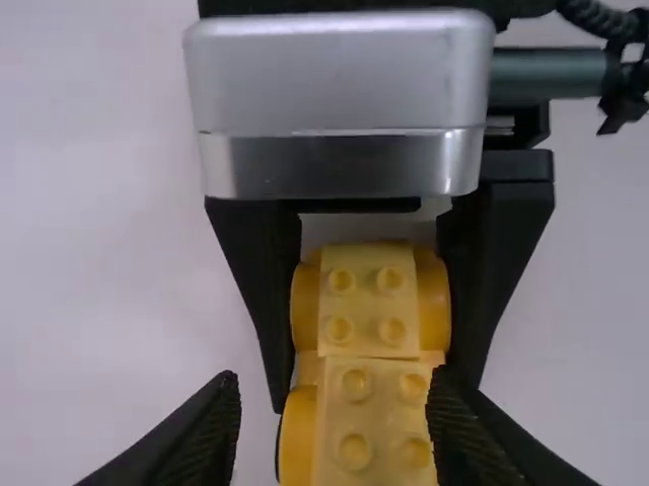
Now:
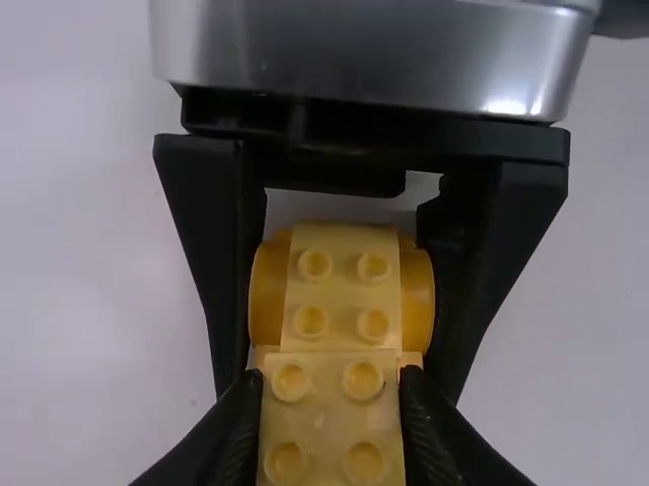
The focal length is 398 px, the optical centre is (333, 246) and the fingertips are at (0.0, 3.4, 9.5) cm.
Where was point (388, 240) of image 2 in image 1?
[404, 255]
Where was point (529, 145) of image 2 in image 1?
[515, 167]
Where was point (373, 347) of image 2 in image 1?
[395, 350]
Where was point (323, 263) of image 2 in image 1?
[348, 280]
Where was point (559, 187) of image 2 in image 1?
[546, 201]
